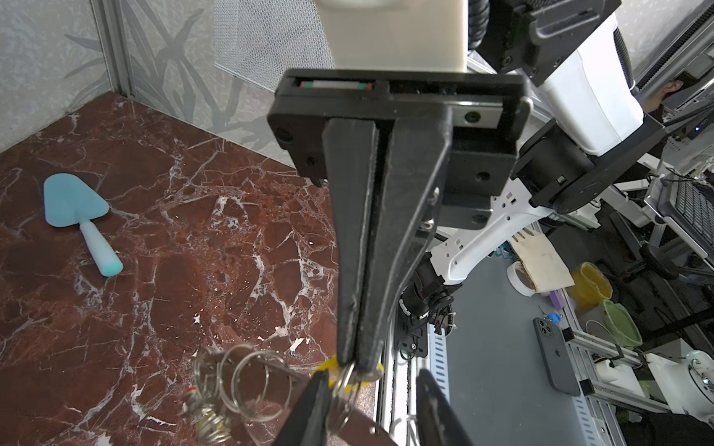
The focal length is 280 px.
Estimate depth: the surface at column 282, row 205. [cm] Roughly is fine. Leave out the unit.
65
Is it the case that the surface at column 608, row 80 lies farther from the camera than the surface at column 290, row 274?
Nope.
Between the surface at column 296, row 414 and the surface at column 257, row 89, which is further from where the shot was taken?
surface at column 257, row 89
